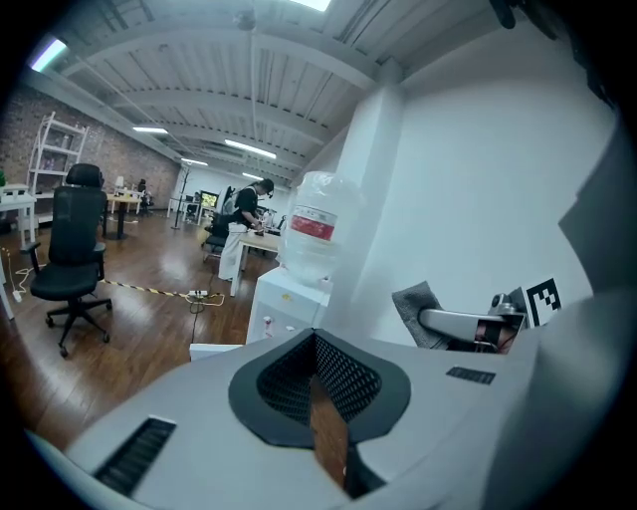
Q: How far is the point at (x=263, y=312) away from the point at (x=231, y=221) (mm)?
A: About 1633 mm
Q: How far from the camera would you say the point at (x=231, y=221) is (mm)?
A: About 1786 mm
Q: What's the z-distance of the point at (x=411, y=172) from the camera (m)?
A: About 0.82 m
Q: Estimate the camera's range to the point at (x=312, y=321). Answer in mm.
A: About 545 mm
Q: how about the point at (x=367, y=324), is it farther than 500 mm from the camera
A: Yes
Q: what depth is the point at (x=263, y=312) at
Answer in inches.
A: About 23 in
